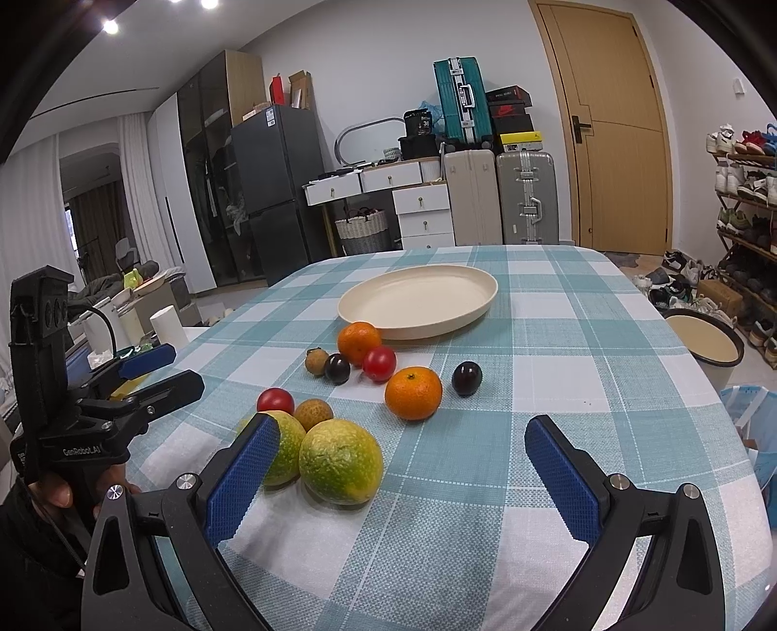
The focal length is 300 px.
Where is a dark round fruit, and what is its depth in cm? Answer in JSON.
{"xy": [467, 375], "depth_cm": 22.5}
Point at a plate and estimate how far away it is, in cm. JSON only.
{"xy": [425, 301], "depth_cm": 40.2}
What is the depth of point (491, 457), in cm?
17.5
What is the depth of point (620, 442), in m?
0.154
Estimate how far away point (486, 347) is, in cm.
28.8
